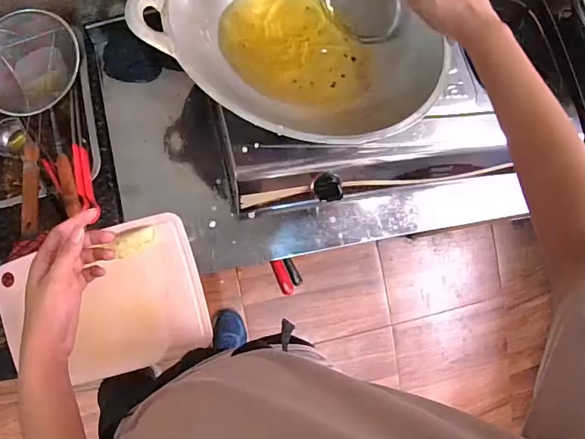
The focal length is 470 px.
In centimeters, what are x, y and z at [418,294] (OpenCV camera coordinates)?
(44.8, 24.7, 157.9)

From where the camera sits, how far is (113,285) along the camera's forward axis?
0.697 meters

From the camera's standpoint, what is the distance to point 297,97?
644 millimetres

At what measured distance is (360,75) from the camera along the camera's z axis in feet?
2.207

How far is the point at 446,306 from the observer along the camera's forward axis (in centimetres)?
158.6

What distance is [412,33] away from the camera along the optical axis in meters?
0.626

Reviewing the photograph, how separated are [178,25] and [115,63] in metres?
0.282

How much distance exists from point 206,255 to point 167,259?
0.067 meters

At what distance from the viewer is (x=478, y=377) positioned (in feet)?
5.019

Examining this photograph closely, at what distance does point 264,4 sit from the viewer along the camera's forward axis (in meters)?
0.654

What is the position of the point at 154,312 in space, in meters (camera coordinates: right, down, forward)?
(-0.218, 0.147, 0.701)

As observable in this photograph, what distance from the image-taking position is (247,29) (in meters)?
0.647

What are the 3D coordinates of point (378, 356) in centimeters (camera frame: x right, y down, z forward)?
(30.3, 45.0, 151.3)

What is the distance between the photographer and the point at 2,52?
2.189 ft
